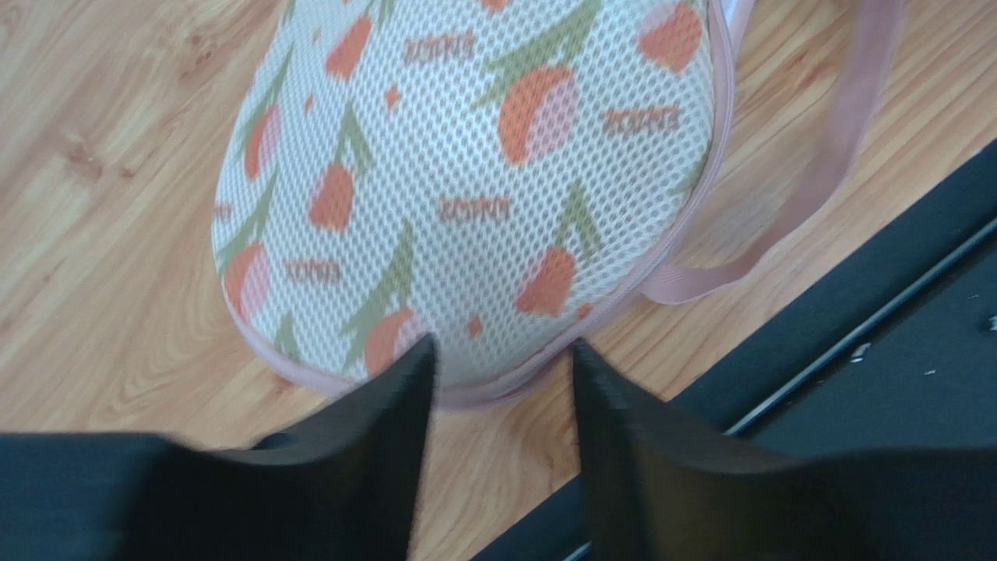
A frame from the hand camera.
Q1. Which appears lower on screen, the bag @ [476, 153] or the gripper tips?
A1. In the picture, the gripper tips appear lower than the bag @ [476, 153].

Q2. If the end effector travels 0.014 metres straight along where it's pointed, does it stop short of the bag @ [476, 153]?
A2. yes

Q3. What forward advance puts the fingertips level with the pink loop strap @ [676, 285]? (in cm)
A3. Close to 4.3 centimetres.

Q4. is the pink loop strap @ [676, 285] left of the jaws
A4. no

